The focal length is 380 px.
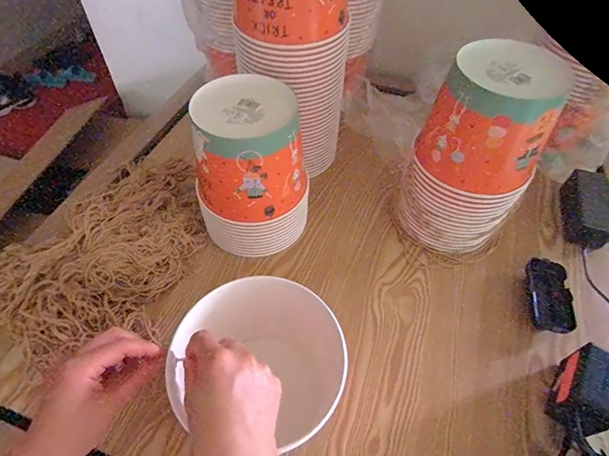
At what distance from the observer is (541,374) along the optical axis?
0.470 metres

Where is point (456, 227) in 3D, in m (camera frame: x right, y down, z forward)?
(0.217, 0.000, 0.540)

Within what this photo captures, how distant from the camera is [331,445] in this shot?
1.377 ft

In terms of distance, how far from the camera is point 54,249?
500 mm

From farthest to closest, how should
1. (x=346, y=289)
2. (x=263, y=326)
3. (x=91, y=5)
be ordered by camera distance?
(x=91, y=5) → (x=346, y=289) → (x=263, y=326)

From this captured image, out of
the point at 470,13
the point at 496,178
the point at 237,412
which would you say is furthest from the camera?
the point at 470,13

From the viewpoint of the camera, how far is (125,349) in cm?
33.0

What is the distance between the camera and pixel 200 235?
57.3 centimetres

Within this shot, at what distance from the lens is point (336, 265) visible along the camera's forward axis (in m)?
0.564

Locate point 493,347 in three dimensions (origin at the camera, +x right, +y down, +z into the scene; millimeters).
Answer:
(248, 157, 494)

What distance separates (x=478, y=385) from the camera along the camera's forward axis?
46.7 centimetres

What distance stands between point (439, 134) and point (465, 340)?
0.272 m

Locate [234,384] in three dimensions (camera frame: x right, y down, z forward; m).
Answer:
(-0.052, 0.115, 0.278)

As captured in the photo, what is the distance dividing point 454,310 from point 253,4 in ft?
1.555

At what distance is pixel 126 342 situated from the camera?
1.091 feet

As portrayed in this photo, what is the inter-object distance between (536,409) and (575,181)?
1.329 feet

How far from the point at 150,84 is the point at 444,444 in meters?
1.221

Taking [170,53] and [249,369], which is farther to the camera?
[170,53]

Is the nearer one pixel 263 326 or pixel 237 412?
pixel 237 412

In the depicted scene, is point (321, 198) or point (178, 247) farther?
point (321, 198)

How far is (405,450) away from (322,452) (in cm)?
9.3

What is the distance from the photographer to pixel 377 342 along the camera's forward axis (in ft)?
1.624

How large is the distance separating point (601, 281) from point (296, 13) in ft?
1.922
